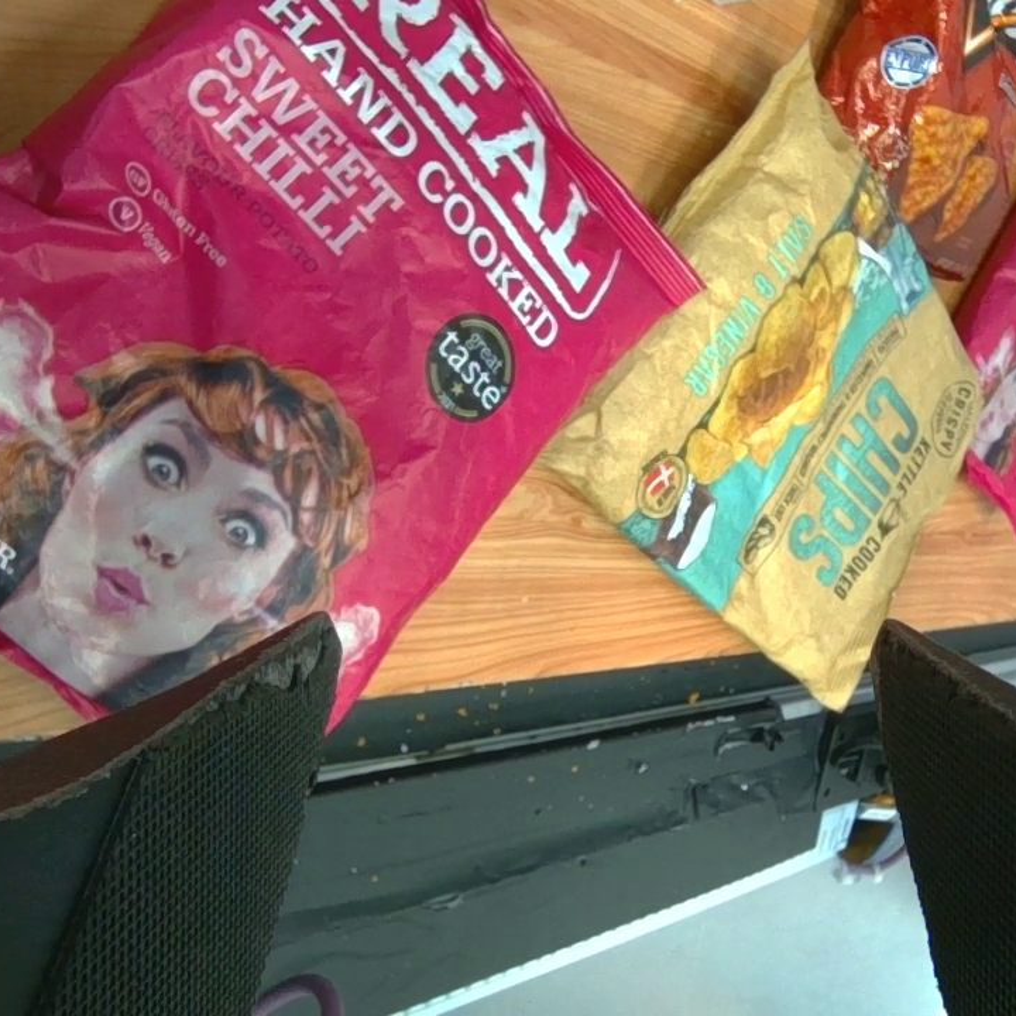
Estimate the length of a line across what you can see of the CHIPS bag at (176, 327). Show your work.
True span ≈ 16.3 cm
Opposite edges: (28, 140), (406, 618)
Span in the image = √((406 − 28)² + (618 − 140)²) = 609 px
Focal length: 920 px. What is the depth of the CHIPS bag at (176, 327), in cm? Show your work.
Distance = focal length × true span ÷ span in the image = 920 × 16.3 ÷ 609 = 24.6 cm
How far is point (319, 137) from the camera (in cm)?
24.7
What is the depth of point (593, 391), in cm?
36.7
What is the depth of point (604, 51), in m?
0.349
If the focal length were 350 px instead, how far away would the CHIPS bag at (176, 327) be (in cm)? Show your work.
Distance = focal length × true span ÷ span in the image = 350 × 16.3 ÷ 609 = 9.4 cm
